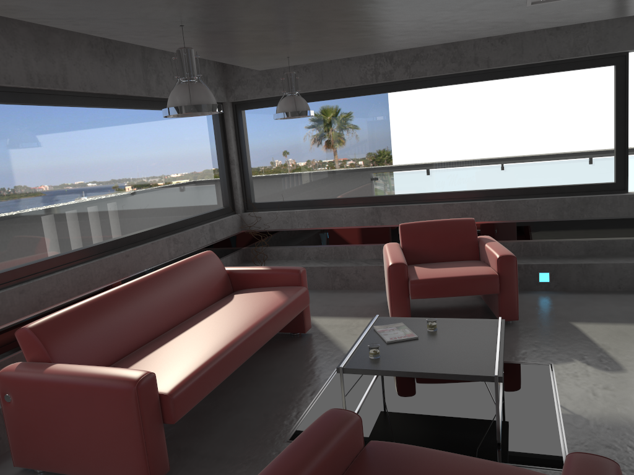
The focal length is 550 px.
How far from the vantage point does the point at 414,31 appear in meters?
4.46

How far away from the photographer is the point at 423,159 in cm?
675

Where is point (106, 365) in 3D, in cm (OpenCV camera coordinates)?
(-143, 87, 371)

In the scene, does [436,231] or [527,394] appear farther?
[436,231]

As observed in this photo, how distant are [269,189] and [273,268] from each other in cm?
242

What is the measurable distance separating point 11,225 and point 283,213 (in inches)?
142

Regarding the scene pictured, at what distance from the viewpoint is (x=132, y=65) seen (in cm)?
545

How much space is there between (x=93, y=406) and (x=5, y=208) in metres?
2.03

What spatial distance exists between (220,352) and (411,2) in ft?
8.46

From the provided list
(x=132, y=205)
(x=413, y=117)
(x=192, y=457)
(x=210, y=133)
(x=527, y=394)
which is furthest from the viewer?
(x=210, y=133)

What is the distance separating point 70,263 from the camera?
4.73m

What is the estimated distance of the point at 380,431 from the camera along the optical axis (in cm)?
346

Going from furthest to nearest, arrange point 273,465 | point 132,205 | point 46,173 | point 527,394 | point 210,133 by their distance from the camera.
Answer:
point 210,133
point 132,205
point 46,173
point 527,394
point 273,465

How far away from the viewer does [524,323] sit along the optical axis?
508 centimetres

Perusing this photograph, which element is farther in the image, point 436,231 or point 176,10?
point 436,231

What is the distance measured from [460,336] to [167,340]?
82.6 inches

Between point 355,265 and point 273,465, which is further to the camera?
point 355,265

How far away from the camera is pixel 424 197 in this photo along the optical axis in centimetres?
678

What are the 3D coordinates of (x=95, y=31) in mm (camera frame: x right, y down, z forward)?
(-1391, -1297, 3450)

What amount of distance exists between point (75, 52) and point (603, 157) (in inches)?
216

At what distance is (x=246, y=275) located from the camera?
17.5ft

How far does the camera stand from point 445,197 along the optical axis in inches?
264

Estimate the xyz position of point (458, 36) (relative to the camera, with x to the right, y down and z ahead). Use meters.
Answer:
(1.27, -1.80, 4.93)
